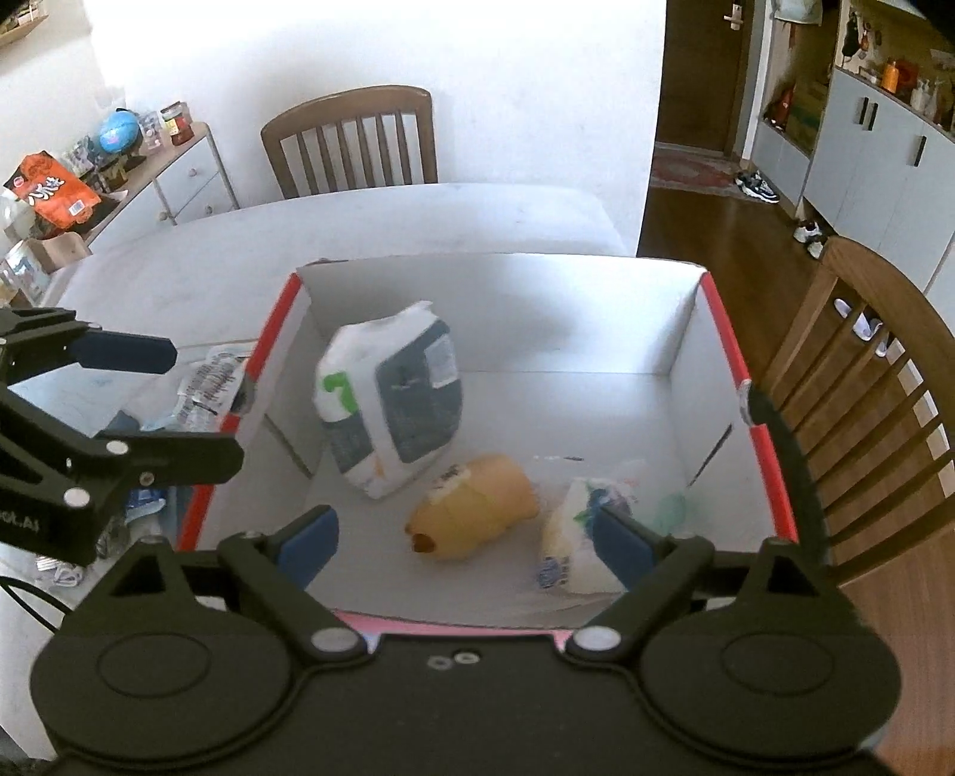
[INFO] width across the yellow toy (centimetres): 4.5
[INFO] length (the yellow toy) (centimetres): 7.3
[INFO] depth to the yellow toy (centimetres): 24.5
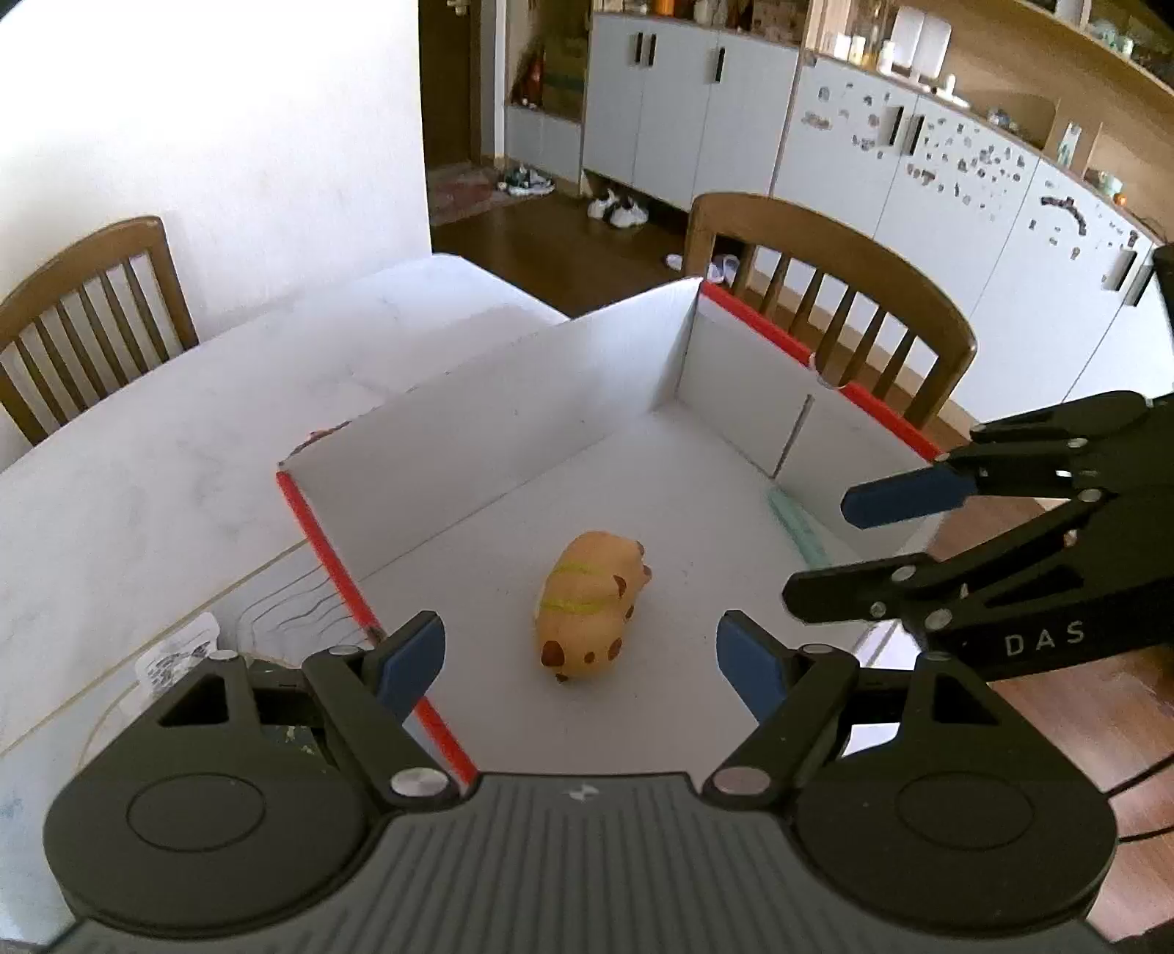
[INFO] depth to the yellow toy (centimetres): 26.1
